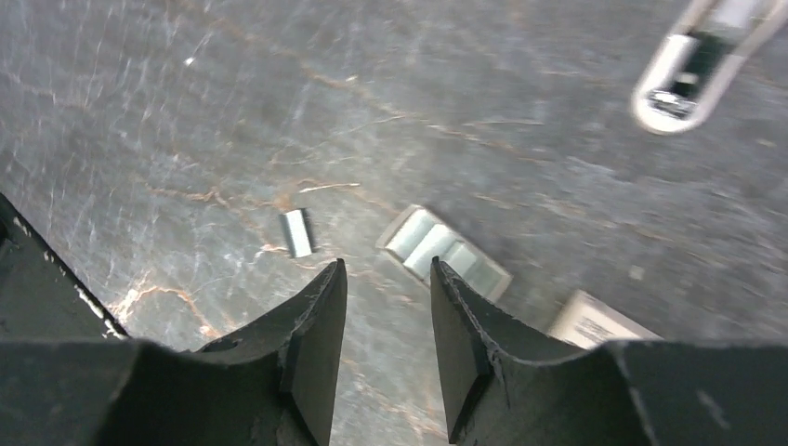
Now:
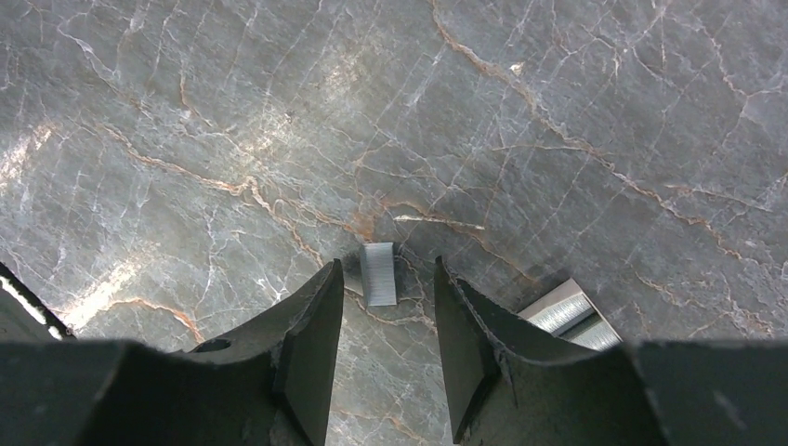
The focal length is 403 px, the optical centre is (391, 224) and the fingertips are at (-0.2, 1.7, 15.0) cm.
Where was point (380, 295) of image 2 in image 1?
[301, 248]
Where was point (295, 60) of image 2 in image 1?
[230, 110]
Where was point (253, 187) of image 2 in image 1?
[216, 192]
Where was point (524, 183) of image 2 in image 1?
[374, 147]
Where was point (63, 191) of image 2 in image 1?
[112, 223]
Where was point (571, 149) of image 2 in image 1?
[398, 117]
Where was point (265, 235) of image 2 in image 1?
[226, 223]
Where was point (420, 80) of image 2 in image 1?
[299, 102]
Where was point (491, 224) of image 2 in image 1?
[361, 180]
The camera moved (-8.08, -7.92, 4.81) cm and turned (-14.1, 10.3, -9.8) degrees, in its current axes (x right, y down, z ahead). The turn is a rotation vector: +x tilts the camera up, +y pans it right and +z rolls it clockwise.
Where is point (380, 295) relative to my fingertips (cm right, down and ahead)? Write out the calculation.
Same point in image 1: (301, 248)
Lens distortion: small
Corrected for the turn = (301, 248) rotated by (14.1, -10.3, 9.8) degrees = (224, 123)
Disparity in y = 123 - 295 = -172 px
Pixels from centre = 123 - 224 = -101 px
Depth = (focal length * move down - pixels from centre * move ahead) / disparity = (403 * (-7.92) - (-101) * 4.81) / (-172) = (-3191.76 - (-485.81)) / (-172) = -2705.95 / (-172) = 15.7 cm
Right of the camera = (x - centre x) * depth / focal length = (380 - 391) * 15.7 / 403 = -0.4 cm
Down from the camera = (y - centre y) * depth / focal length = (295 - 224) * 15.7 / 403 = 2.8 cm
From the fingertips = (right, down, depth) - fingertips = (-0.4, 2.8, 15.7) - (-0.2, 1.7, 15.0) = (-0.2, 1.1, 0.7) cm
Is that point where the fingertips would close? maybe
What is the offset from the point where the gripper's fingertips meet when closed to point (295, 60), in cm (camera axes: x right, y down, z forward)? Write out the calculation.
Same point in image 1: (230, 110)
Lens distortion: small
Corrected for the turn = (230, 110) rotated by (14.1, -10.3, 9.8) degrees = (148, -66)
Disparity in x = 148 - 295 = -147 px
Pixels from centre = 148 - 391 = -243 px
Depth = (focal length * move right - pixels from centre * move ahead) / disparity = (403 * (-8.08) - (-243) * 4.81) / (-147) = (-3256.24 - (-1168.83)) / (-147) = -2087.41 / (-147) = 14.2 cm
Right of the camera = (x - centre x) * depth / focal length = (295 - 391) * 14.2 / 403 = -3.4 cm
Down from the camera = (y - centre y) * depth / focal length = (60 - 224) * 14.2 / 403 = -5.8 cm
From the fingertips = (right, down, depth) - fingertips = (-3.4, -5.8, 14.2) - (-0.2, 1.7, 15.0) = (-3.2, -7.5, -0.8) cm
Is that point where the fingertips would close? no
